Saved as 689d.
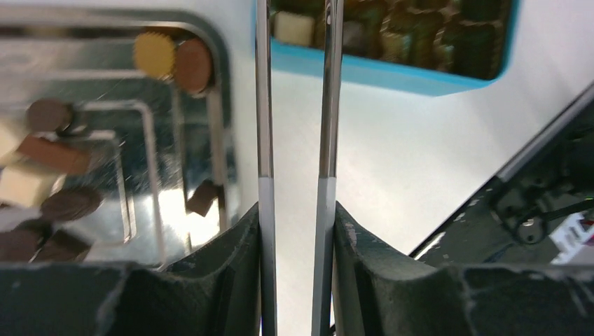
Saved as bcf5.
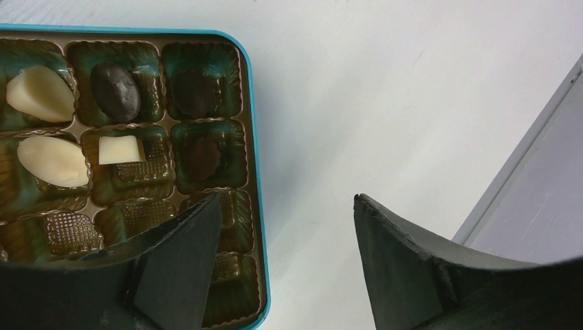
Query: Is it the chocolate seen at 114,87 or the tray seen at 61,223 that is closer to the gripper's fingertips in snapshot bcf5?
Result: chocolate
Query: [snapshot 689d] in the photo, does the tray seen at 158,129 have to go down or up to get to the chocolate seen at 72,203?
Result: down
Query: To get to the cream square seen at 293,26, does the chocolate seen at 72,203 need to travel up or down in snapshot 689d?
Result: up
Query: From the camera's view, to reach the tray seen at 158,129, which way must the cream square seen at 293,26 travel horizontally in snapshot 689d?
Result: left
